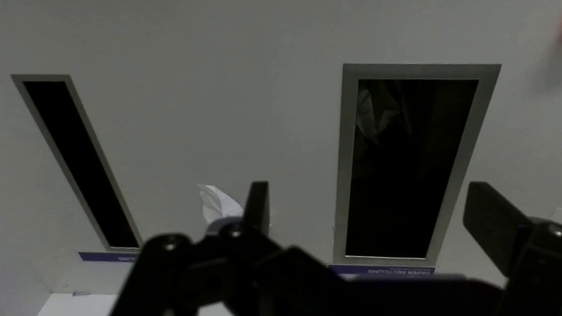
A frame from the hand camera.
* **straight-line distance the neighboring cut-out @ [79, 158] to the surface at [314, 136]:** 0.315 m
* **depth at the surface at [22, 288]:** 0.672 m
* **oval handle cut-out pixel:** not in this picture
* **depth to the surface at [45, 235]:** 0.609 m
